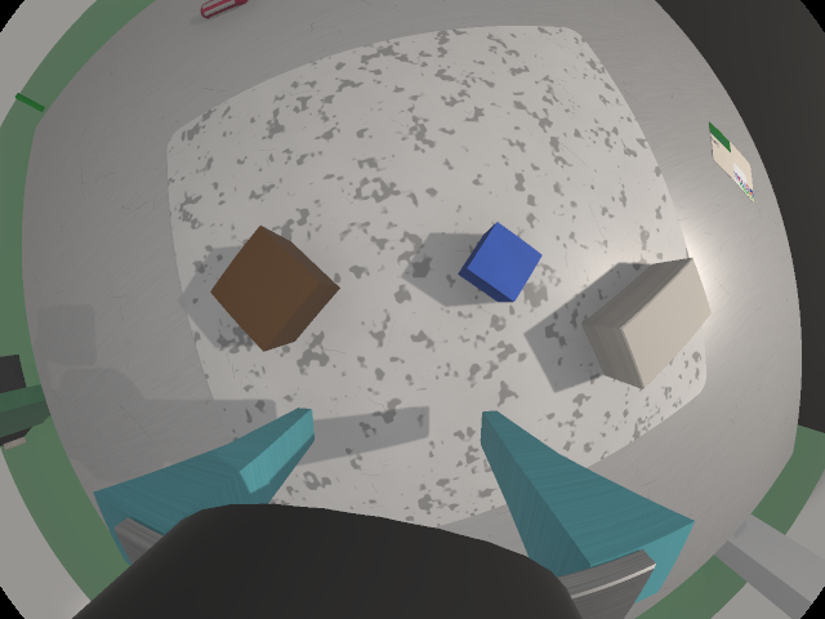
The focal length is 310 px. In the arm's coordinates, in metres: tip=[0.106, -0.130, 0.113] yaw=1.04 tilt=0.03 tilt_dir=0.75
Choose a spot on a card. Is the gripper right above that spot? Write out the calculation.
Card: at (726, 163)
Where the gripper would land: (397, 411)
Offset right in the picture ≈ 0.322 m
Offset up in the picture ≈ 0.203 m
Picture right, in the arm's axes = (cos(yaw), sin(yaw)) = (cos(1.04), sin(1.04)) = (0.506, 0.862)
Picture up, in the arm's axes = (-sin(yaw), cos(yaw)) = (-0.862, 0.506)
Move = offset right · picture right + offset up · picture up = 0.322 · (0.506, 0.862) + 0.203 · (-0.862, 0.506) = (-0.012, 0.380) m
Goal = tip + move = (0.106, -0.130) + (-0.012, 0.380) = (0.094, 0.250) m
Length of the move = √((-0.012)² + 0.380²) = 0.380 m
Lined up (within 0.02 m)? 0.380 ≥ 0.02, so no
